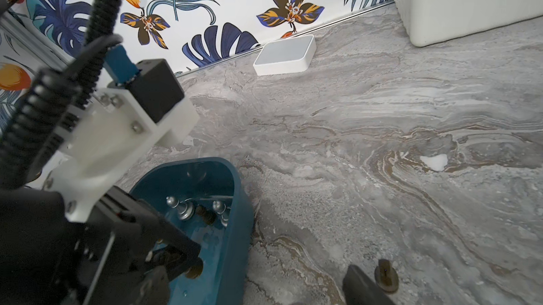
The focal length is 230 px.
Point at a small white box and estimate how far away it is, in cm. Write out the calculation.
Position in the image: (286, 55)
Opposite edges: (254, 62), (314, 51)
Size in the image = sqrt((314 - 254)^2 + (62 - 51)^2) = 61 px
Real size: about 11.4 cm
Distance from the camera = focal length * real size / size in the image = 230 * 11.4 / 61 = 43.0 cm
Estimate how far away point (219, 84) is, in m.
0.498
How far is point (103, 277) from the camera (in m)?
0.099
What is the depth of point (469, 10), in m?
0.264
